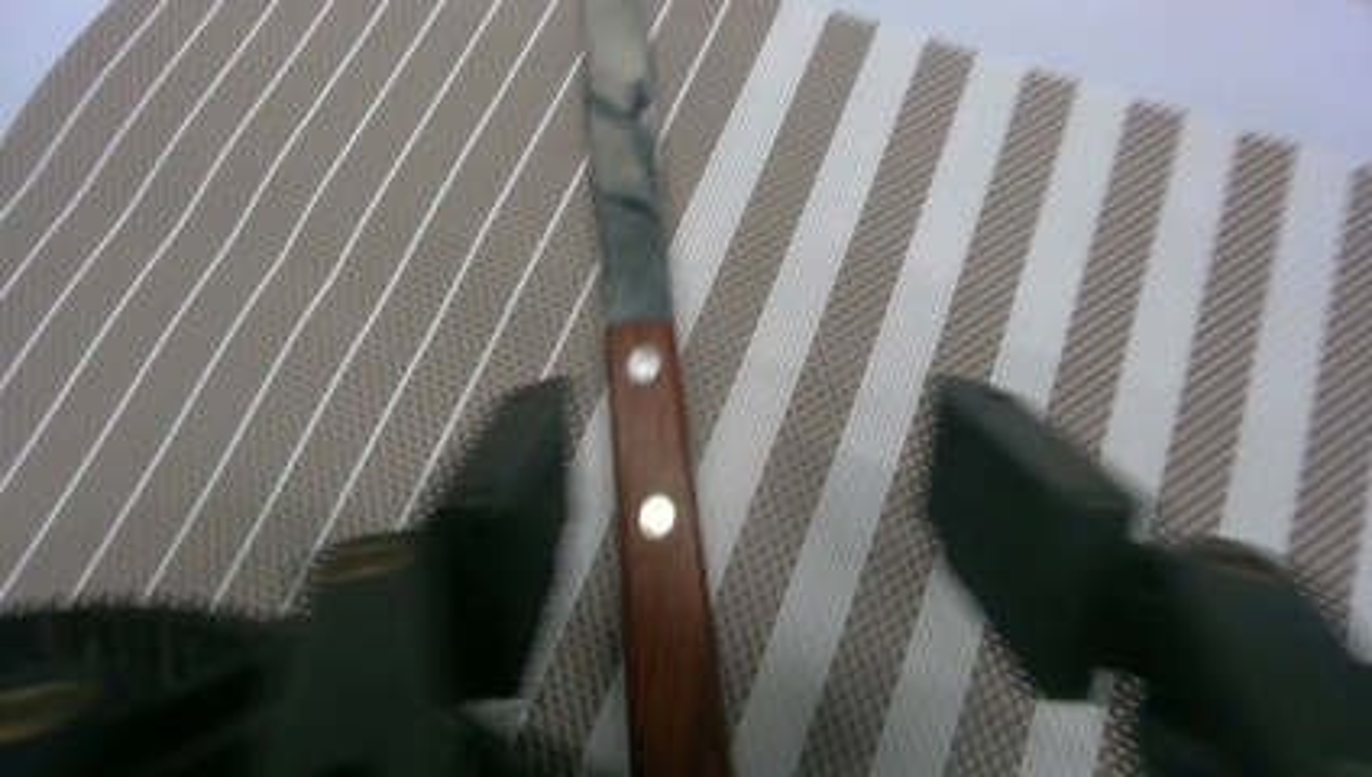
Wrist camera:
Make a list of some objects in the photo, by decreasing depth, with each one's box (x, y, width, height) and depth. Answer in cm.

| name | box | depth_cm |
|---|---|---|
| striped placemat | [0, 0, 1372, 774] | 14.7 |
| wooden handle knife | [586, 0, 142, 774] | 11.4 |

